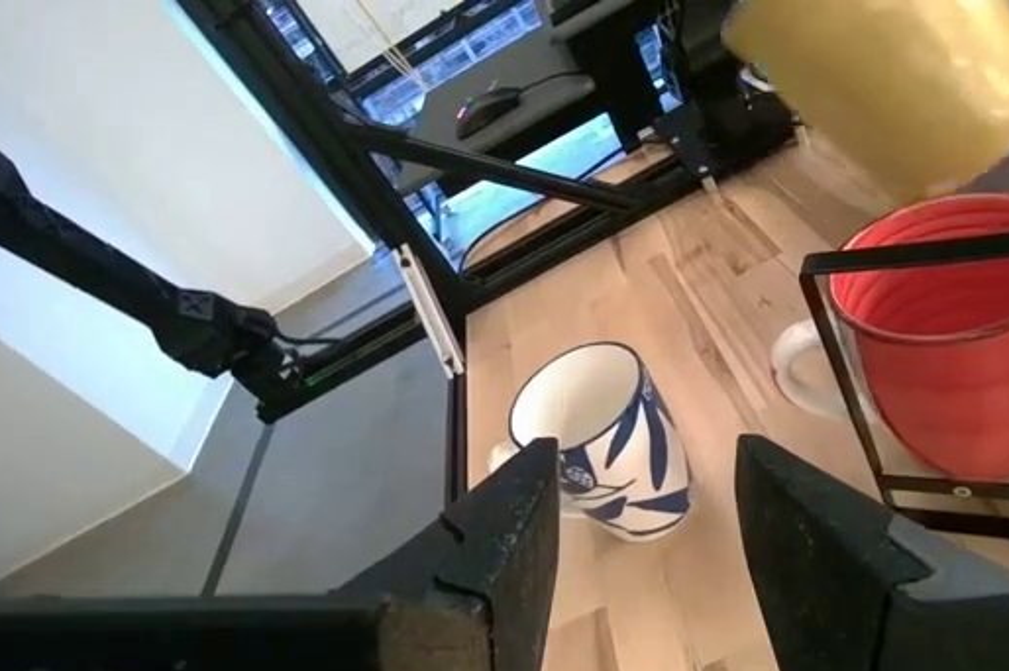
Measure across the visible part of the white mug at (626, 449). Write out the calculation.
Actual span ≈ 11.5 cm
Edge pixels: (524, 386), (688, 487)
Apparent span = √((688 − 524)² + (487 − 386)²) = 193 px
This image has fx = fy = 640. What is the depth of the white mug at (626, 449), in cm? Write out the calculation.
Distance from the camera = focal length × actual span / apparent span = 640 × 11.5 / 193 = 38.1 cm
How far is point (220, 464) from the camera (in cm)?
286.6
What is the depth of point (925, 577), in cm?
6.1
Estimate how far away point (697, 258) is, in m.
0.594
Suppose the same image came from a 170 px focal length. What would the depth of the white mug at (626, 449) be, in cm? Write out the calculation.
Distance from the camera = focal length × actual span / apparent span = 170 × 11.5 / 193 = 10.1 cm
